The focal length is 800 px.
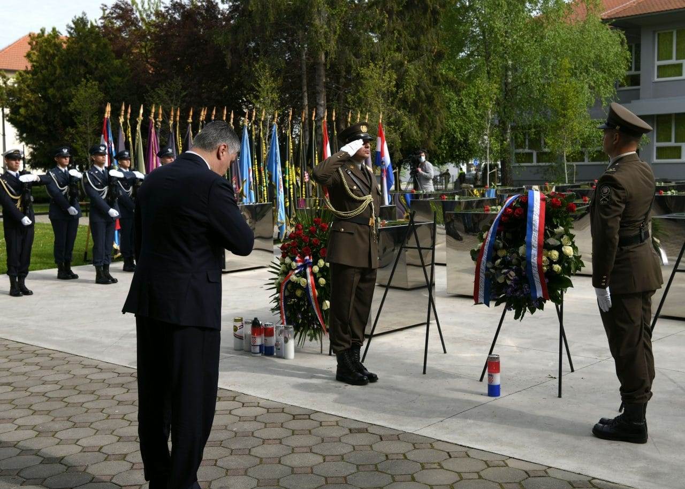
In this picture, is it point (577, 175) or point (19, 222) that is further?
point (577, 175)

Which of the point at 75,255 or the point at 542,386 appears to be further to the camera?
the point at 75,255

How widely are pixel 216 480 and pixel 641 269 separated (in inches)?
112

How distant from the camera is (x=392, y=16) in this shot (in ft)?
107

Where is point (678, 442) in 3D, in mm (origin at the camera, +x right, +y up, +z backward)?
(2073, -1222, -4941)

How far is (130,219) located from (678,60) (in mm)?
30175

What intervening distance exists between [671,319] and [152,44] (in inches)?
1357

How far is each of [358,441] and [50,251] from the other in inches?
537

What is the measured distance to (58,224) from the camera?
42.0ft

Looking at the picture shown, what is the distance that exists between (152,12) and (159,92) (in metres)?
9.29

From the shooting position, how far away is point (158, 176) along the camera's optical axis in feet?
12.8

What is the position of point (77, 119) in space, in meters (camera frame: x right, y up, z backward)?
(-11.75, 5.55, -35.59)

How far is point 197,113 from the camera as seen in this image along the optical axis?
34938 millimetres

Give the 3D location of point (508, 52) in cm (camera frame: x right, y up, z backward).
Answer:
(723, 838, -3500)

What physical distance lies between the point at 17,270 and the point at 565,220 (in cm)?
818

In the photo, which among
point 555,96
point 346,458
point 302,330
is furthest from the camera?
point 555,96

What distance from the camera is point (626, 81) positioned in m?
38.7

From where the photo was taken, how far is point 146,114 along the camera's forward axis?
38.6 m

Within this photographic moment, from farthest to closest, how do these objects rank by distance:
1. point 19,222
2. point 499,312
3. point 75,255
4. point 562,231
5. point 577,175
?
point 577,175 → point 75,255 → point 19,222 → point 499,312 → point 562,231

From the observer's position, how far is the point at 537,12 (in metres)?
35.6

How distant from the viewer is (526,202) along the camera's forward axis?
5977 mm

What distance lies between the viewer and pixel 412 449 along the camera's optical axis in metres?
4.89

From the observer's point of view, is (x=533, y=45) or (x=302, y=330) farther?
(x=533, y=45)
